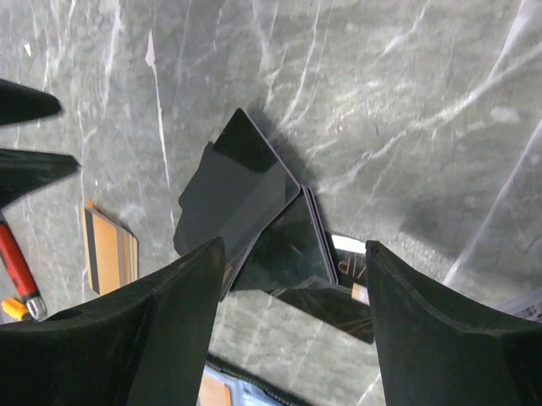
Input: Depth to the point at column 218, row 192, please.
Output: Close to 8.4 in.
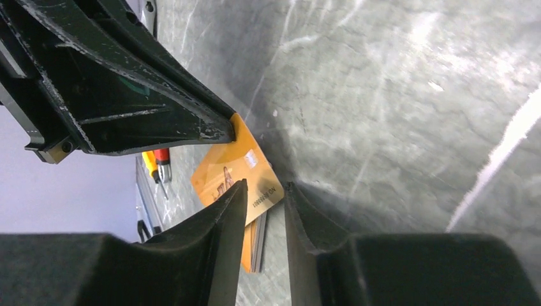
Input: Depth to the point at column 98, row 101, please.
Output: Close to 6.0 in.
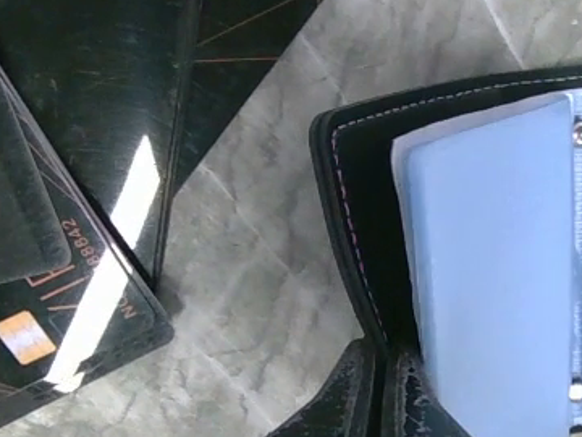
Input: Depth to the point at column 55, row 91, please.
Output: Close to 6.0 in.
